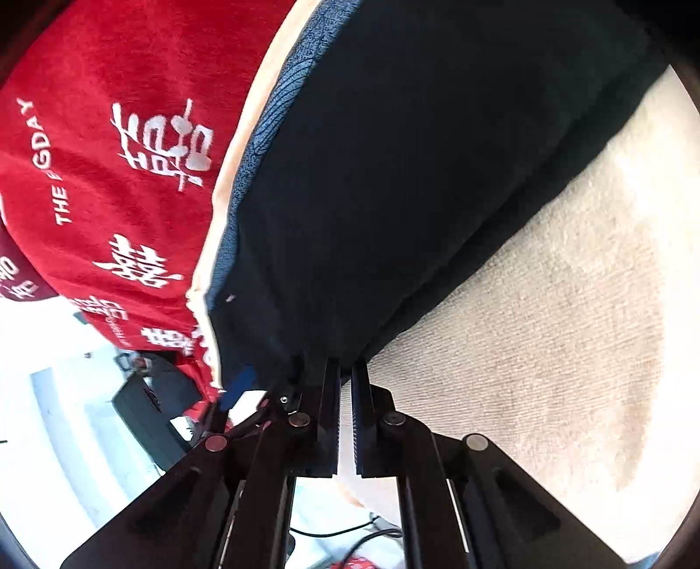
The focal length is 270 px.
Let me check the distance from the spot at 289,111 to the pants at 394,197. Answer in centimeters. A rough figure will do. Answer: Around 10 cm.
How much distance separates the camera from the pants at 394,197 (centimeters)? A rough figure will do. Answer: Around 11 cm.
Could you check if the spot at 171,378 is closer to the camera than 80 cm? (yes/no) Answer: No.
